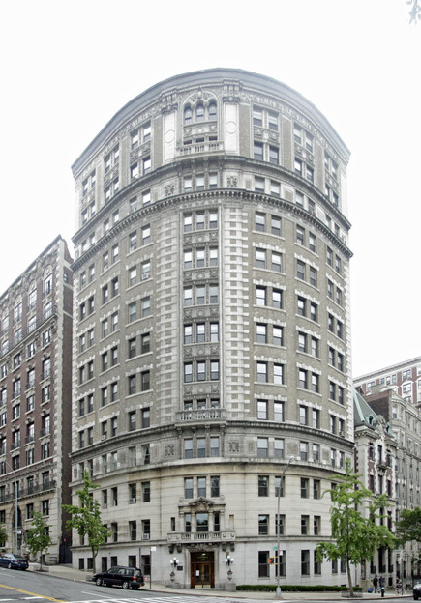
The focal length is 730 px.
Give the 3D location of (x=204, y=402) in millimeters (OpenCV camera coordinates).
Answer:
(-500, 8666, 62434)

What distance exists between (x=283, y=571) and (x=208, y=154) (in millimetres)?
37308

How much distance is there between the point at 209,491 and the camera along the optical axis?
60191 mm

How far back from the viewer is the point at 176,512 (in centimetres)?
6042

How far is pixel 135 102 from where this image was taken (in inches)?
2950

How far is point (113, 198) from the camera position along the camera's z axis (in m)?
74.8

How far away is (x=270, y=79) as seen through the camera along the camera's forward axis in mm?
71385

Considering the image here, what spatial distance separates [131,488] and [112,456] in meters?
4.75

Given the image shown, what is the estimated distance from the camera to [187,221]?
67.7 meters

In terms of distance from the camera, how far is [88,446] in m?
73.3

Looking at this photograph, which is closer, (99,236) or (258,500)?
(258,500)

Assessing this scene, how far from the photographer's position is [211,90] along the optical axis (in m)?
70.2

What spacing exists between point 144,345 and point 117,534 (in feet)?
57.1

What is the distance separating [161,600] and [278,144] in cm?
4444

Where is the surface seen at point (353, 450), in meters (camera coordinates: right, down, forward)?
(14.87, 15.52, 75.97)

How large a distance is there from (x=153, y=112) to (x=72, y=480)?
39545 mm

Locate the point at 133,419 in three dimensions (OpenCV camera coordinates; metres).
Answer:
(-7.14, 10.92, 67.04)

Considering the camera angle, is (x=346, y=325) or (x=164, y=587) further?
(x=346, y=325)

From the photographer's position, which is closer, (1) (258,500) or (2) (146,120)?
(1) (258,500)

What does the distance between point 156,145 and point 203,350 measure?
21.6 metres

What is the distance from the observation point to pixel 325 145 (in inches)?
3063
